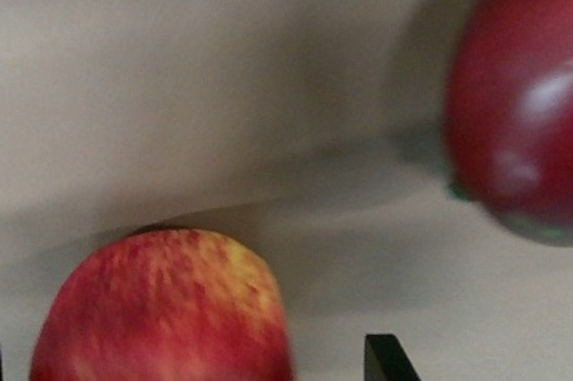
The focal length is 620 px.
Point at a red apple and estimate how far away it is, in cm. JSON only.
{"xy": [162, 378], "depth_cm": 12.8}
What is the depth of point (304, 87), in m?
0.16
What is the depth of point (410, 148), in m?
0.17
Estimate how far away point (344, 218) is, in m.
0.18
